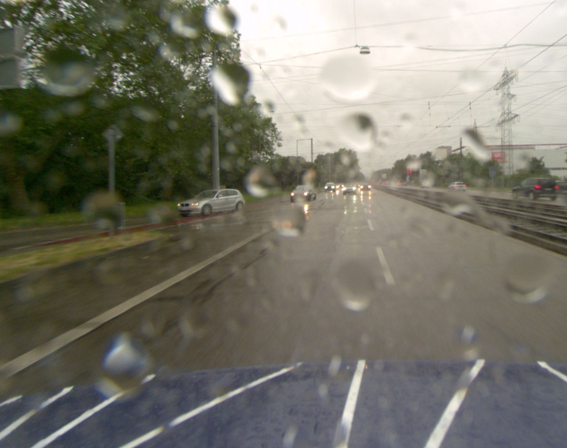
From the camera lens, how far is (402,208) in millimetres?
19317

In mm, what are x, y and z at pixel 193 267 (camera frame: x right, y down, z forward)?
(-1712, 852, 8078)

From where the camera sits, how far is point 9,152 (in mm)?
21216

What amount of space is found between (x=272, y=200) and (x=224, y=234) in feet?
72.5

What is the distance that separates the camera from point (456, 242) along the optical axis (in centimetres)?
835

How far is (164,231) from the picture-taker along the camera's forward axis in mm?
14594

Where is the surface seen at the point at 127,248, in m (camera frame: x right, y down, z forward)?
(-3.72, 0.53, 10.19)

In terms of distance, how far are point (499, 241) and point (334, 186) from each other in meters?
52.7

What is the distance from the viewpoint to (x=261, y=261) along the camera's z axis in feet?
26.5

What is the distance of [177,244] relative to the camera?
11122 mm

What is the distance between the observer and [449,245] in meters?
8.13

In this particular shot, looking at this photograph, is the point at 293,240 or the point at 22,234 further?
the point at 22,234

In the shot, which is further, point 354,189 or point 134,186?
point 354,189

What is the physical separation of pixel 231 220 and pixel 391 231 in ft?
27.9

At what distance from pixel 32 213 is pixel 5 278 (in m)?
17.4

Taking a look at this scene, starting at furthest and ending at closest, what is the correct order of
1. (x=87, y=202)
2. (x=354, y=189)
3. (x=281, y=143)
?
(x=354, y=189) > (x=281, y=143) > (x=87, y=202)

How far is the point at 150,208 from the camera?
83.8 ft

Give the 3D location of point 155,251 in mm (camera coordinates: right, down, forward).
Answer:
(-3109, 626, 10285)

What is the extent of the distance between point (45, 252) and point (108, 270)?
10.8 feet

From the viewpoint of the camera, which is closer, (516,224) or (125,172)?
(516,224)

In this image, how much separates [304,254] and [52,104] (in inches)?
636

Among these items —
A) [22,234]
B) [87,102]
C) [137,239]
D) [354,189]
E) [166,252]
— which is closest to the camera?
[166,252]

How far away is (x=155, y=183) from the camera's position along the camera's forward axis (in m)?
34.7
